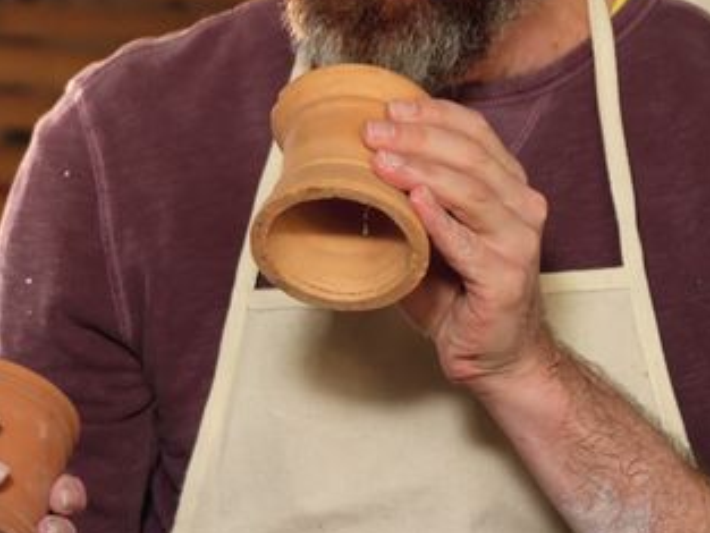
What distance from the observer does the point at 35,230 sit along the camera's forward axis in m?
2.14

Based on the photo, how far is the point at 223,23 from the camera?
7.27 feet

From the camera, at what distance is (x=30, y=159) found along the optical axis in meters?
2.16

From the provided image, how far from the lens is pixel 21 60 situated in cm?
430

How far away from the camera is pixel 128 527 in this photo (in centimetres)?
212

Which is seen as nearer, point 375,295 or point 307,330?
point 375,295

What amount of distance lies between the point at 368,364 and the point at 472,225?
43cm

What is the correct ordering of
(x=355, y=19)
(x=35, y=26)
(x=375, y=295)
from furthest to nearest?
(x=35, y=26) → (x=355, y=19) → (x=375, y=295)

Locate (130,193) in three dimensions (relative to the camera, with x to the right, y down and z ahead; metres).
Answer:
(-0.17, -0.05, 2.13)

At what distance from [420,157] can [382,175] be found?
0.03m

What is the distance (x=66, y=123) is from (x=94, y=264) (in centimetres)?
12

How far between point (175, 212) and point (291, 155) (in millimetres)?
508

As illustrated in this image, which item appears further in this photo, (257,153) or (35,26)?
(35,26)

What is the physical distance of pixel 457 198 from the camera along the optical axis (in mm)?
1628

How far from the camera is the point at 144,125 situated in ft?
7.07

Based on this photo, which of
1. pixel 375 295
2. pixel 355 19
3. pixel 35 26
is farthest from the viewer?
pixel 35 26

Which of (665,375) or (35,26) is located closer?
(665,375)

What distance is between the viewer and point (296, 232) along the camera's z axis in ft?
5.47

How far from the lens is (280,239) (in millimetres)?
1649

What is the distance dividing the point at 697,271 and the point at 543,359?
1.07 ft

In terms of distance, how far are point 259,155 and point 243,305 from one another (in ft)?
0.40

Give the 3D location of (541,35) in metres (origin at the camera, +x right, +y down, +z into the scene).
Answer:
(0.14, -0.17, 2.13)

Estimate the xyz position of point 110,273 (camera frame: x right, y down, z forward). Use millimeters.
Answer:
(-183, 5, 2126)
